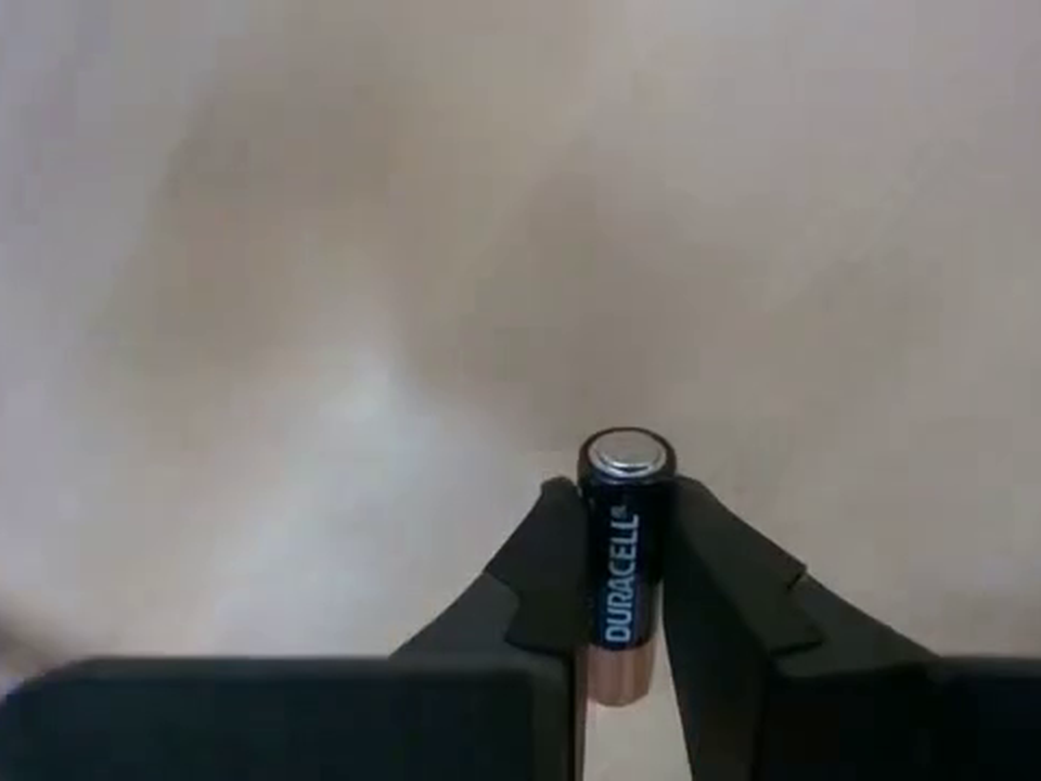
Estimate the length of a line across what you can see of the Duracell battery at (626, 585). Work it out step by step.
Actual size: about 3.9 cm
Edge pixels: (626, 428), (626, 703)
Apparent size = 703 - 428 = 275 px
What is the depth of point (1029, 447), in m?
0.141
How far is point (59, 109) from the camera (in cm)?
10.2
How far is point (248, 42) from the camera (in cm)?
10.2
